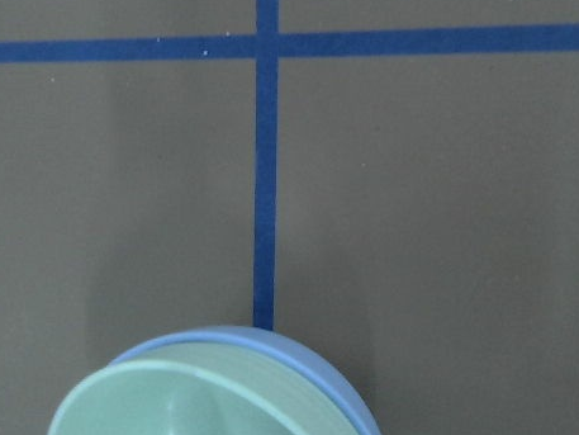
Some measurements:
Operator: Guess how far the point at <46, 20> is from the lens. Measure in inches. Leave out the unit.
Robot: 10.8
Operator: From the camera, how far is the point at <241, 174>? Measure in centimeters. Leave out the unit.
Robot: 25.8
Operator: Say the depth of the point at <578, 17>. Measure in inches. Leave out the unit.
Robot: 8.3
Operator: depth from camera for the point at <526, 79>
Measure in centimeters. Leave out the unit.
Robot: 21.9
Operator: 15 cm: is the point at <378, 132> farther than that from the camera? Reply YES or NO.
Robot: YES
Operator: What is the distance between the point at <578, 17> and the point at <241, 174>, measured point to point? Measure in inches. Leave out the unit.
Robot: 5.8
